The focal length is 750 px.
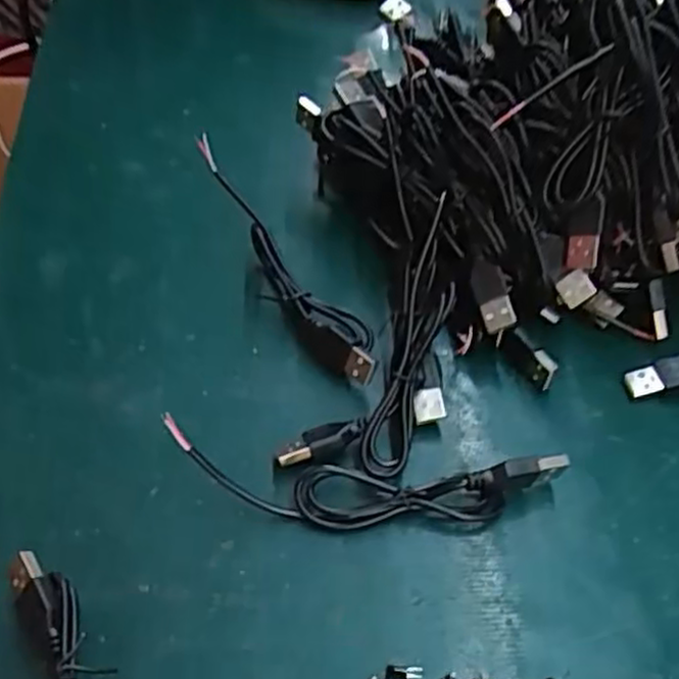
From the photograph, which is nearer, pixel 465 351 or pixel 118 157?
pixel 465 351

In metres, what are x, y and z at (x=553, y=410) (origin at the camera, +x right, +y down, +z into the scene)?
(0.089, 0.031, 0.312)

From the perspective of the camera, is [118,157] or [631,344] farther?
[118,157]

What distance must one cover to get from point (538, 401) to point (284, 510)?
0.12 meters

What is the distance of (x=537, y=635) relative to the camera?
0.809ft

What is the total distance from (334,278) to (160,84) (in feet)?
0.65

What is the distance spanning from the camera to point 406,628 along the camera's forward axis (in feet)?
0.81

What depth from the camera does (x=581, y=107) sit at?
0.33 meters

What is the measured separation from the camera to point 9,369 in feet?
1.06

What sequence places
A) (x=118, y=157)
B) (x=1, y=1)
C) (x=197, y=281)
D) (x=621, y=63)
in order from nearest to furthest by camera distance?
(x=621, y=63) → (x=197, y=281) → (x=118, y=157) → (x=1, y=1)

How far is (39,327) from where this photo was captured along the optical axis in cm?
33.9

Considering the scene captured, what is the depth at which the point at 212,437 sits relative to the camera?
0.30m

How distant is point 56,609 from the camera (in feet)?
0.77

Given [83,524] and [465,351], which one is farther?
[465,351]

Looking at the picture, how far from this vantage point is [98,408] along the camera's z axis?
30.7cm

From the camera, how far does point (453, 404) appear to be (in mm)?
311

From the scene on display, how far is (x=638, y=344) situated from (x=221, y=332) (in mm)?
183

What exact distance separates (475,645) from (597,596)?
0.05 metres

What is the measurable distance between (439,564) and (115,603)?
4.59 inches

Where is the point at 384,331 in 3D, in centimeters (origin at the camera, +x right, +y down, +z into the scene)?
(1.9, -0.2, 32.6)

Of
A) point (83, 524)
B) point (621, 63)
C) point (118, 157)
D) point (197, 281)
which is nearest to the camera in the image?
point (83, 524)

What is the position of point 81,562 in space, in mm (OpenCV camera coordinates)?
(-94, 81, 265)

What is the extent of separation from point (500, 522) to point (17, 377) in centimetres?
20.8
